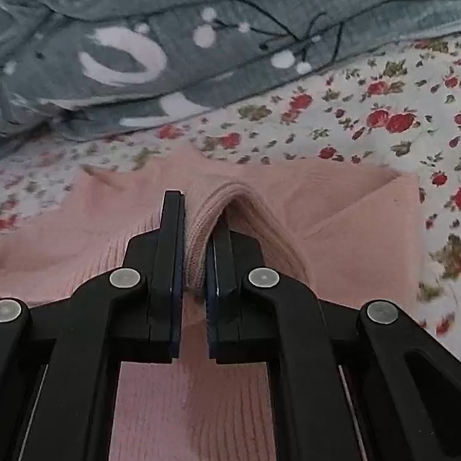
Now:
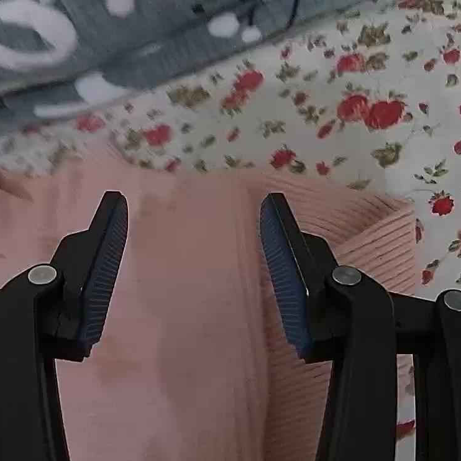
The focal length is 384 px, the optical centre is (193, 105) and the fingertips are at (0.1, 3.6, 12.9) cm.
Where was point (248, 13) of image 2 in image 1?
[302, 51]
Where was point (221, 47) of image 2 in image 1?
[280, 76]
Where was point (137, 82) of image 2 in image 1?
[213, 100]
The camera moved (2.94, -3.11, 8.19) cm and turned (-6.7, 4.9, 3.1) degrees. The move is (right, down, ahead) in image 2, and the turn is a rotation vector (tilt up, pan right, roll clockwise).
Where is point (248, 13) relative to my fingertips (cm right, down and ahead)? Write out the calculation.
In image 1: (302, 51)
Lens distortion: too large to triangulate
Depth ≈ 27.0 cm
Right of the camera ≈ 4.0 cm
Down from the camera ≈ -6.7 cm
Offset = (right, down, depth) - fingertips = (4.0, -6.7, 27.0) - (0.1, 3.6, 12.9) = (3.9, -10.3, 14.1) cm
If I closed now, would that point be between the fingertips? no
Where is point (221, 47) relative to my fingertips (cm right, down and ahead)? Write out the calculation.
In image 1: (280, 76)
Lens distortion: too large to triangulate
Depth ≈ 28.1 cm
Right of the camera = (x - centre x) * depth / focal length = (221 - 193) * 28.1 / 384 = 2.0 cm
Down from the camera = (y - centre y) * depth / focal length = (47 - 105) * 28.1 / 384 = -4.2 cm
Offset = (right, down, depth) - fingertips = (2.0, -4.2, 28.1) - (0.1, 3.6, 12.9) = (1.9, -7.8, 15.2) cm
If I closed now, would that point be between the fingertips? no
